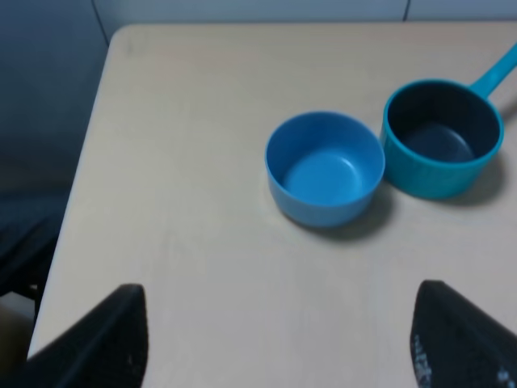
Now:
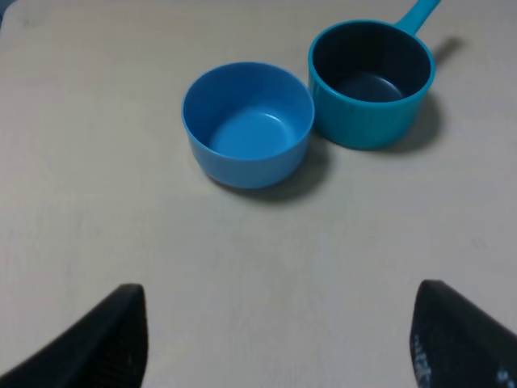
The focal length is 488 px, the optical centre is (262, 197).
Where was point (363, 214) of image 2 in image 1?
[420, 262]
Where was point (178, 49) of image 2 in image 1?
[264, 88]
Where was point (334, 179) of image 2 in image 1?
[396, 226]
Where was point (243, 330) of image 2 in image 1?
[301, 355]
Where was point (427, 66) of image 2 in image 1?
[497, 130]
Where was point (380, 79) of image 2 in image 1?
[452, 133]
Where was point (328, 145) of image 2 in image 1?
[394, 190]
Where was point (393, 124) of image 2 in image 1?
[458, 181]
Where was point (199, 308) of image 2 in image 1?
[265, 330]
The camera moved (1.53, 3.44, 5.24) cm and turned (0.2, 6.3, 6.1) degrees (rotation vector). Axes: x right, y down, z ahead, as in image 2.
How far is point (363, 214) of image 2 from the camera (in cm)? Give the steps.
Same point in image 1: (420, 262)
Lens distortion: small
Without the rotation = (420, 262) rotated by (-0.2, -6.3, -6.1) degrees = (369, 248)
Parallax in y = 248 - 214 = 34 px
Pixels from centre = 248 - 197 = 51 px
Depth = (focal length * move down - pixels from centre * move ahead) / parallax = (488 * 3.44 - 51 * 5.24) / 34 = (1678.72 - 267.24) / 34 = 1411.48 / 34 = 41.5 cm
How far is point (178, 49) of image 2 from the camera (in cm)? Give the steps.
Same point in image 1: (264, 88)
Lens distortion: small
Without the rotation = (264, 88) rotated by (-0.2, -6.3, -6.1) degrees = (199, 92)
Parallax in y = 92 - 49 = 43 px
Pixels from centre = 92 - 197 = -105 px
Depth = (focal length * move down - pixels from centre * move ahead) / parallax = (488 * 3.44 - (-105) * 5.24) / 43 = (1678.72 - (-550.2)) / 43 = 2228.92 / 43 = 51.8 cm
